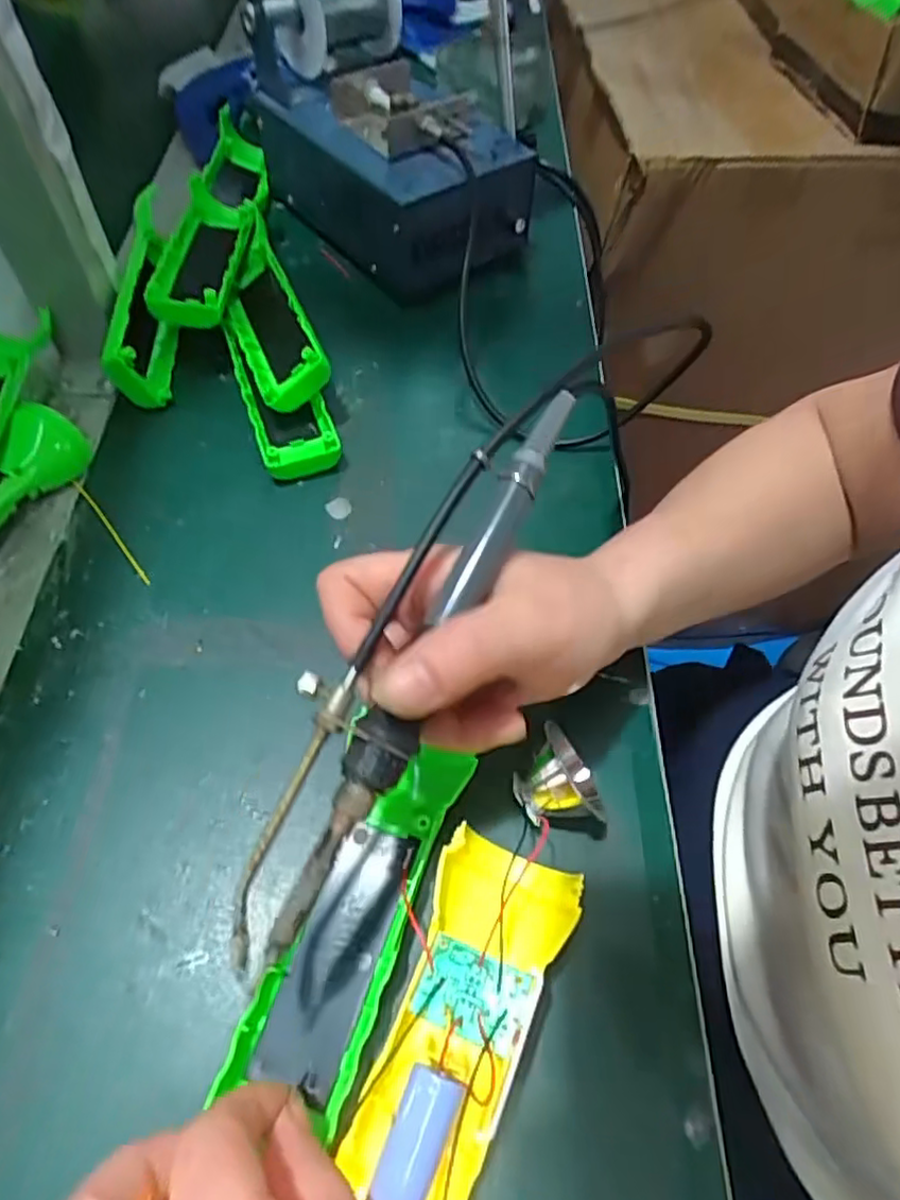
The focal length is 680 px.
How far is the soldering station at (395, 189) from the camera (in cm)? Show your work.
Endpoints: (261, 88), (479, 269)
Real size: about 20.0 cm
Apparent size = sqrt((479 - 261)^2 + (269 - 88)^2) = 283 px
Distance from the camera = focal length * real size / apparent size = 680 * 20.0 / 283 = 48.1 cm
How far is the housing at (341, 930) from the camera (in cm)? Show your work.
Endpoints: (468, 754), (322, 1139)
Real size: about 15.5 cm
Apparent size = sqrt((468 - 322)^2 + (1139 - 754)^2) = 412 px
Distance from the camera = focal length * real size / apparent size = 680 * 15.5 / 412 = 25.6 cm
